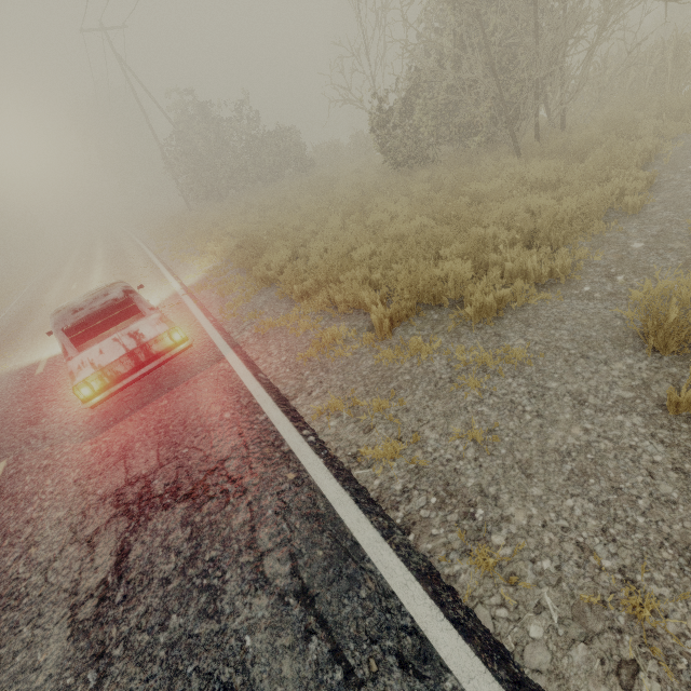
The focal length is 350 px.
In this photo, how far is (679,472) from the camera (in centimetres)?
258

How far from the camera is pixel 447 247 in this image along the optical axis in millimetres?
6156

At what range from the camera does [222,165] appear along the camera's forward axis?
24.5 metres

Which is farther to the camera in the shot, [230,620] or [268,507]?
[268,507]

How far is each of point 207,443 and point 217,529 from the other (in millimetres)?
1259

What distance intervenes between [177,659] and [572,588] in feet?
8.93

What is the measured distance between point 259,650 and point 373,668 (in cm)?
78

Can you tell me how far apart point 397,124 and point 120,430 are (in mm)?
12943

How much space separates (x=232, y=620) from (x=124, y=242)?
29.2 meters

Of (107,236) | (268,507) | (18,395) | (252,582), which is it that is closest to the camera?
(252,582)

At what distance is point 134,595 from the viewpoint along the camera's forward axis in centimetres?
288

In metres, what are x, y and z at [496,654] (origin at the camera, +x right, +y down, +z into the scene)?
(0.89, 1.82, 2.04)

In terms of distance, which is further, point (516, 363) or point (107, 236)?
point (107, 236)

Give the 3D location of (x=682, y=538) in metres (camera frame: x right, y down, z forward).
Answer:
(2.22, 1.27, 2.27)

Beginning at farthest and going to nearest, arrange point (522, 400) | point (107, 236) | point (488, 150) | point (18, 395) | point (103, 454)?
point (107, 236) > point (488, 150) > point (18, 395) > point (103, 454) > point (522, 400)

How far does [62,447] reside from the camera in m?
5.07

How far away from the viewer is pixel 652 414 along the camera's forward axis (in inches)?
118

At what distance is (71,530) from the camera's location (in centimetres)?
367

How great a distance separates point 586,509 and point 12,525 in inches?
233

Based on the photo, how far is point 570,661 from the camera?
1975mm

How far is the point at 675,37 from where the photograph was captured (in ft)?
36.2

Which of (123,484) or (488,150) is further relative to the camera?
(488,150)

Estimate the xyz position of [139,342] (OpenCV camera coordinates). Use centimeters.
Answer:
(-308, -4, 517)
